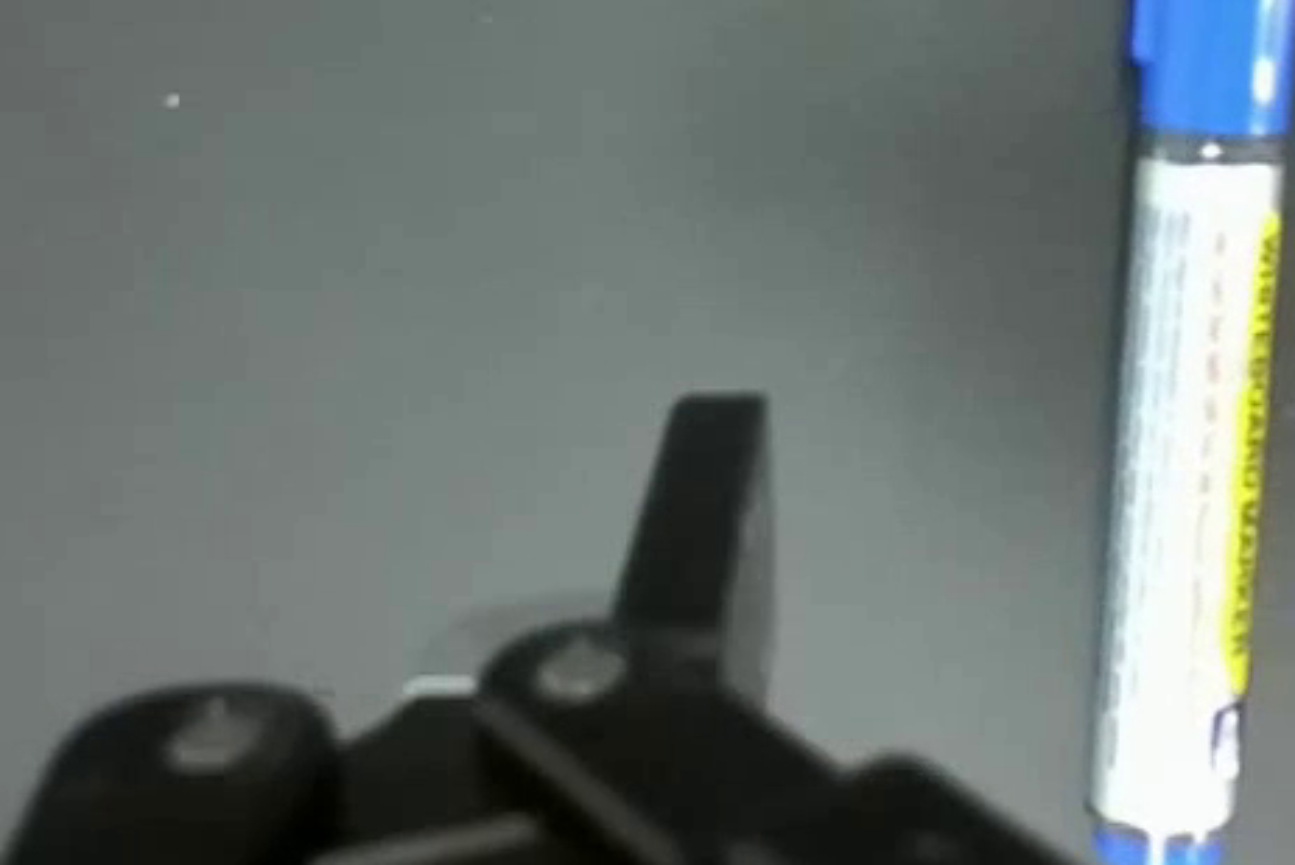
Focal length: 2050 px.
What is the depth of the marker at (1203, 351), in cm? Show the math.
Actual size ≈ 1.8 cm
Edge pixels: (1120, 345), (1271, 357)
Size in pixels = sqrt((1271 - 1120)^2 + (357 - 345)^2) = 151 px
Distance = focal length * actual size / size in pixels = 2050 * 1.8 / 151 = 24.4 cm
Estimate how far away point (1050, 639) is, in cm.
26.8
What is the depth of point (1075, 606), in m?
0.267
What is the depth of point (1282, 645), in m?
0.266
